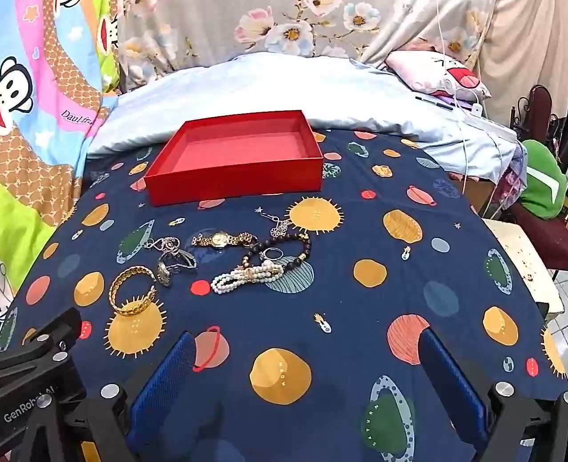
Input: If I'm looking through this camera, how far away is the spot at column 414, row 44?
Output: about 96.4 centimeters
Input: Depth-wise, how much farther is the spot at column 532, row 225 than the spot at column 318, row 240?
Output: about 47.9 centimeters
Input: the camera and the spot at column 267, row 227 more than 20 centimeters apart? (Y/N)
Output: Y
